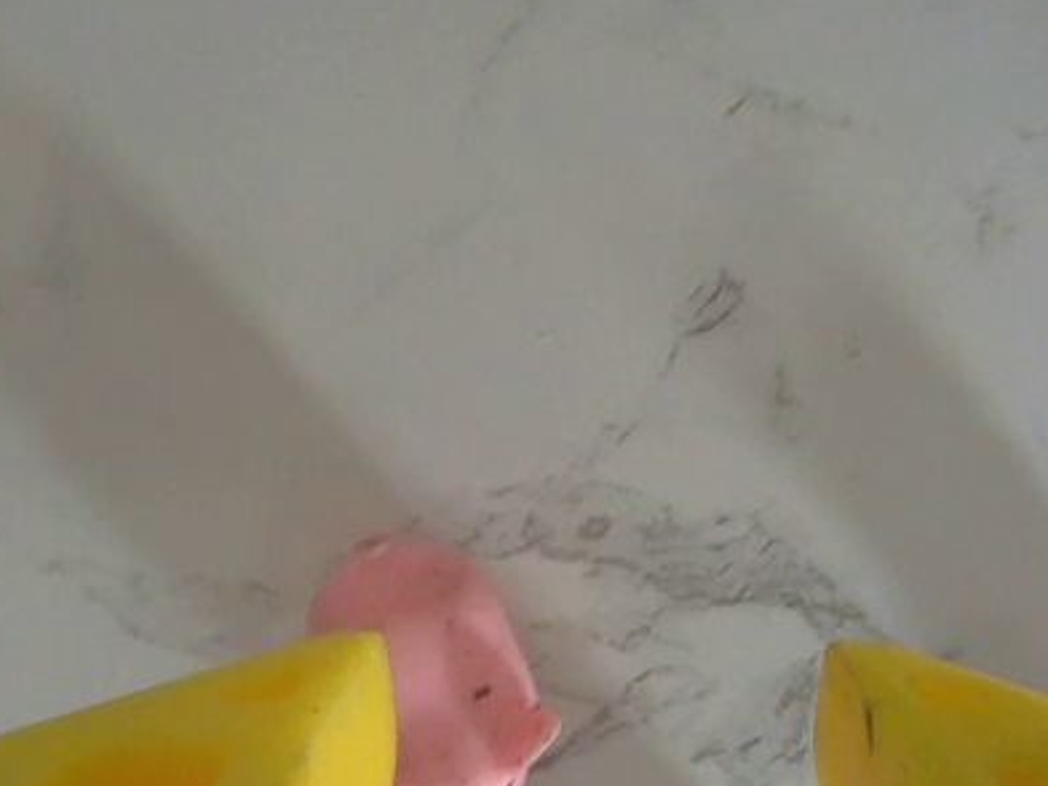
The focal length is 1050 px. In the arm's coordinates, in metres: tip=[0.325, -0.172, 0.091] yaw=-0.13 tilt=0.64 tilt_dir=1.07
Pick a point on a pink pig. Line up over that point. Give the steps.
Pink pig: at (477, 725)
Where the gripper would land: (495, 586)
Gap right in the image ≈ -0.004 m
Gap up in the image ≈ -0.018 m
Image right, in the arm's axes = (cos(yaw), sin(yaw)) = (cos(-0.13), sin(-0.13)) = (0.992, -0.130)
Image up, in the arm's axes = (-sin(yaw), cos(yaw)) = (0.130, 0.992)
Move = gap right · image right + gap up · image up = -0.004 · (0.992, -0.130) + (-0.018) · (0.130, 0.992) = (-0.006, -0.017) m
New position = tip + move = (0.325, -0.172) + (-0.006, -0.017) = (0.319, -0.189) m
Distance to move = √((-0.006)² + (-0.017)²) = 0.018 m
Lined up before the move (within 0.02 m)? 0.018 < 0.02, so yes
